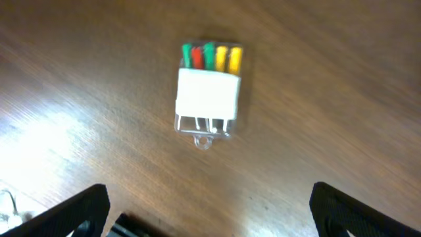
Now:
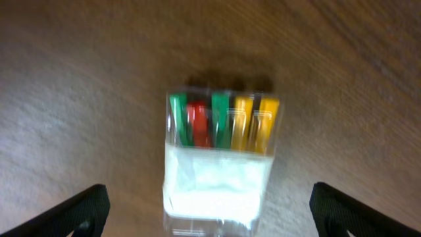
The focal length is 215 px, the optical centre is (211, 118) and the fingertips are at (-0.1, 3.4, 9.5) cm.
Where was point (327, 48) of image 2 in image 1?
[265, 23]
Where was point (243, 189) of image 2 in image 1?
[222, 94]
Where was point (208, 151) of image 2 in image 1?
[202, 71]
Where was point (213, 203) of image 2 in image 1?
[205, 104]
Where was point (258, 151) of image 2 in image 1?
[231, 73]
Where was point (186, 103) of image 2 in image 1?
[191, 48]
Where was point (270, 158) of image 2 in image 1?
[237, 77]
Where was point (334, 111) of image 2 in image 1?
[273, 59]
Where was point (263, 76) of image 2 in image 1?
[232, 38]
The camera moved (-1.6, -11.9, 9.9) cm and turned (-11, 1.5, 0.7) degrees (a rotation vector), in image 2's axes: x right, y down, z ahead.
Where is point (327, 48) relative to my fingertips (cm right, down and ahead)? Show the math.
Match in image 1: (265, 23)
Lens distortion: small
Corrected for the turn = (265, 23) rotated by (11, -1.5, -0.7) degrees = (263, -32)
Disparity in y = -32 - 48 = -80 px
Pixels from centre = -32 - 118 = -150 px
Depth = (focal length × move down - pixels from centre × move ahead) / disparity = (215 × (-11.9) - (-150) × 9.9) / (-80) = (-2558.5 - (-1485)) / (-80) = -1073.5 / (-80) = 13.4 cm
Right of the camera ≈ 7.3 cm
Down from the camera ≈ -4.5 cm
Offset = (right, down, depth) - fingertips = (7.3, -4.5, 13.4) - (-0.1, 3.4, 9.5) = (7.4, -7.9, 3.9) cm
Between the fingers? no
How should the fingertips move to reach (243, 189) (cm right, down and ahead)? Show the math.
Match in image 1: (222, 94)
Lens distortion: small
Corrected for the turn = (222, 94) rotated by (11, -1.5, -0.7) degrees = (216, 51)
Disparity in y = 51 - 189 = -138 px
Pixels from centre = 51 - 118 = -67 px
Depth = (focal length × move down - pixels from centre × move ahead) / disparity = (215 × (-11.9) - (-67) × 9.9) / (-138) = (-2558.5 - (-663.3)) / (-138) = -1895.2 / (-138) = 13.7 cm
Right of the camera = (x - centre x) × depth / focal length = (243 - 211) × 13.7 / 215 = 2.0 cm
Down from the camera = (y - centre y) × depth / focal length = (189 - 118) × 13.7 / 215 = 4.5 cm
Offset = (right, down, depth) - fingertips = (2.0, 4.5, 13.7) - (-0.1, 3.4, 9.5) = (2.1, 1.1, 4.2) cm
Between the fingers? no
